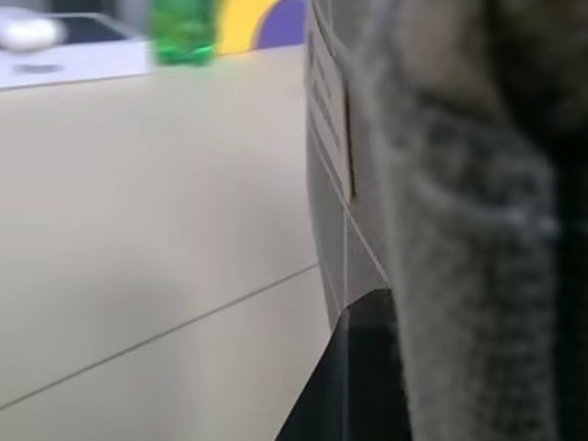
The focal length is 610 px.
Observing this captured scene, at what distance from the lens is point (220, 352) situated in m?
0.226

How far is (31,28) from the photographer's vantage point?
44.7 cm

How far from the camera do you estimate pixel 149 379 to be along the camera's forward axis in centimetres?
21.1

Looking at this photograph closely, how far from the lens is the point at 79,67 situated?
47.8cm

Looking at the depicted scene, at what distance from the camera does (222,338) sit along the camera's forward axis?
0.764ft

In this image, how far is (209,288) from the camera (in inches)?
10.26

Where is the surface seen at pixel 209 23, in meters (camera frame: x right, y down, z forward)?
(-0.071, -0.167, 0.535)

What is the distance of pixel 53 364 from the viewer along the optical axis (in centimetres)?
21.5

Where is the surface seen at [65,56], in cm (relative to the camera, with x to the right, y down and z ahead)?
(-16.7, -12.0, 47.0)

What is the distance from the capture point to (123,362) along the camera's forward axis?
21.8 centimetres

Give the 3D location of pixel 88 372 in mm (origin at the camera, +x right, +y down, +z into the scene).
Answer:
(-70, 53, 212)

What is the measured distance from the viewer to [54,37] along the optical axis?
0.458 m
